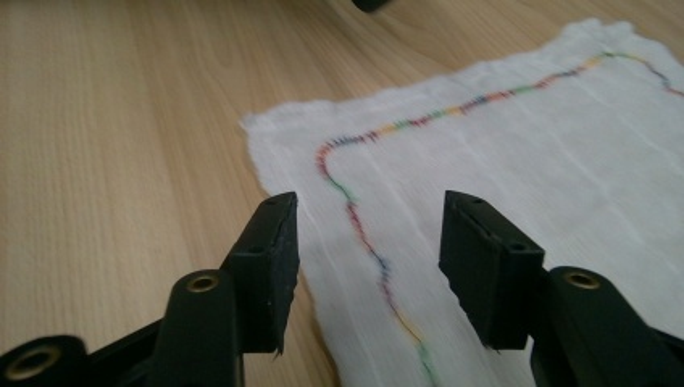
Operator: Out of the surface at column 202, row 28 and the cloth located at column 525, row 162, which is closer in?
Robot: cloth located at column 525, row 162
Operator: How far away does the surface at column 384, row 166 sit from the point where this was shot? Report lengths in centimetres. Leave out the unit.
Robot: 17.0
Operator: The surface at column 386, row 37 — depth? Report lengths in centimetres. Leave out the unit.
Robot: 22.4
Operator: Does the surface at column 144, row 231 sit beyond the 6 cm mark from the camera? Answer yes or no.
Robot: Yes
